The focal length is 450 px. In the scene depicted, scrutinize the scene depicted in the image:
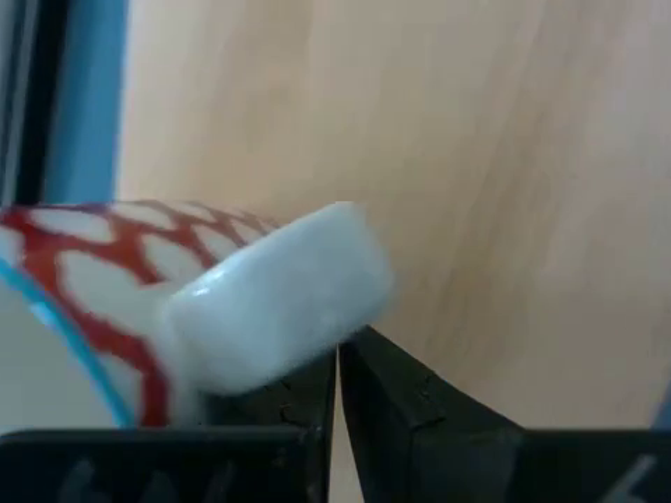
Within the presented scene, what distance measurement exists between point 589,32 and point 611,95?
0.057 feet

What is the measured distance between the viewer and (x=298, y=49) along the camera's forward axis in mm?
145

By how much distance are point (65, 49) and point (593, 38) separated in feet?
0.742

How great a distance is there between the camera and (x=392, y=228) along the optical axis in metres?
0.149

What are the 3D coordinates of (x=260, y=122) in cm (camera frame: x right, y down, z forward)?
(-2.6, -4.4, 15.3)

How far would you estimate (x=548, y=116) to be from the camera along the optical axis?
131 millimetres

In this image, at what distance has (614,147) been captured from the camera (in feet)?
0.423

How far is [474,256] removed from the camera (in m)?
0.144

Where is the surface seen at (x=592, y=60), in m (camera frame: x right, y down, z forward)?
(0.067, -0.051, 0.126)

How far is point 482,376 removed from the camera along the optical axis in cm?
15.1

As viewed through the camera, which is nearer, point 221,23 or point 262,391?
point 262,391

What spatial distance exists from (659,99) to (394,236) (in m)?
0.077

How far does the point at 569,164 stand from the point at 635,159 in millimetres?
15

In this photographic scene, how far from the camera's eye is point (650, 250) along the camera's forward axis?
0.132m

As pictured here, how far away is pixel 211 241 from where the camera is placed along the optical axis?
0.094m

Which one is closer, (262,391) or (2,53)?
(262,391)

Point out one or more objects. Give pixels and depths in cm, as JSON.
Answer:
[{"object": "red-patterned mug", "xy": [53, 302], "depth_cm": 5.7}]

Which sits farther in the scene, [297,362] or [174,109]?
[174,109]
